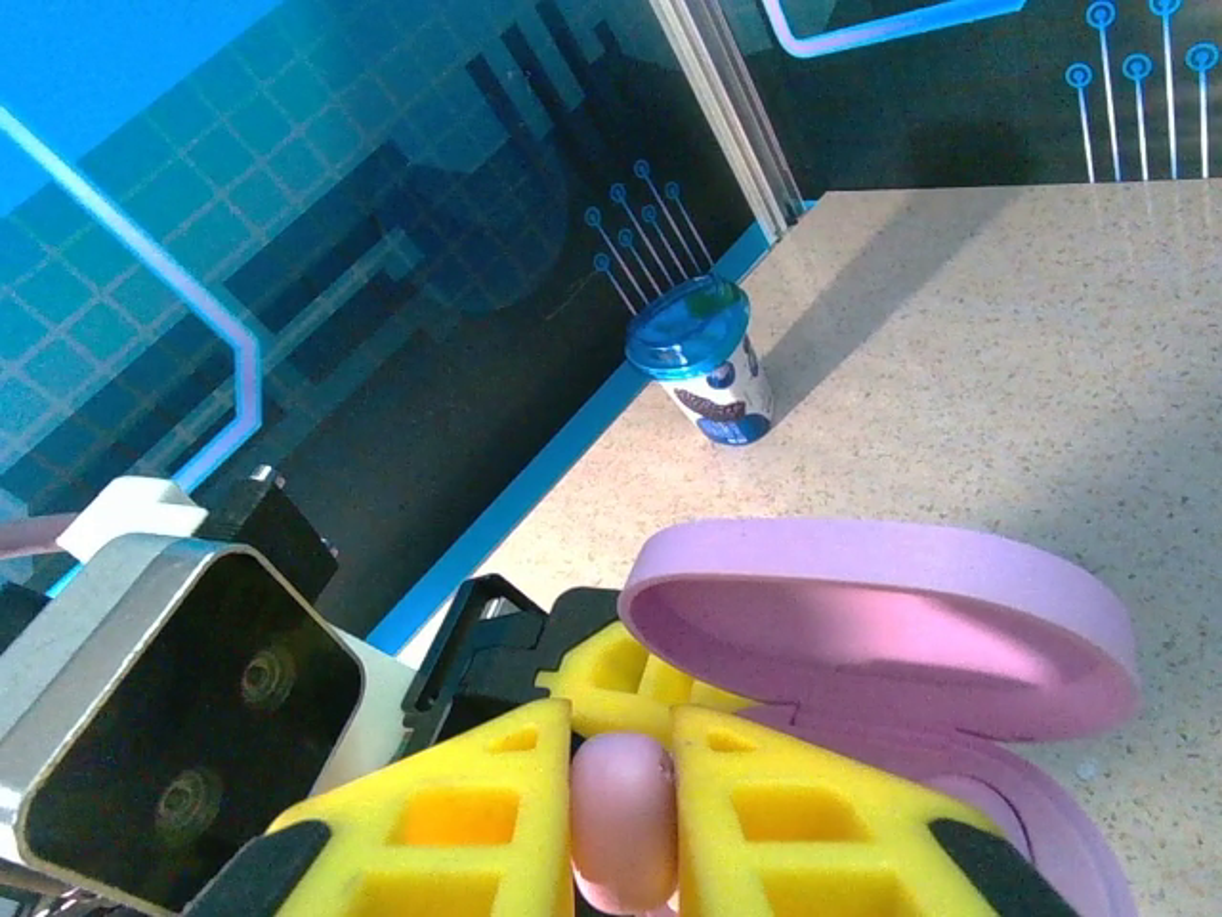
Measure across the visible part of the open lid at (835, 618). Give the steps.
True size ~ 5.6 cm
Endpoints: (621, 593), (1135, 653)
Size in pixels = sqrt((1135 - 621)**2 + (653 - 593)**2) = 517 px
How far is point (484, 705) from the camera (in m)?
0.139
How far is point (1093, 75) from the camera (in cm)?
52.0
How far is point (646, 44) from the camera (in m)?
0.704
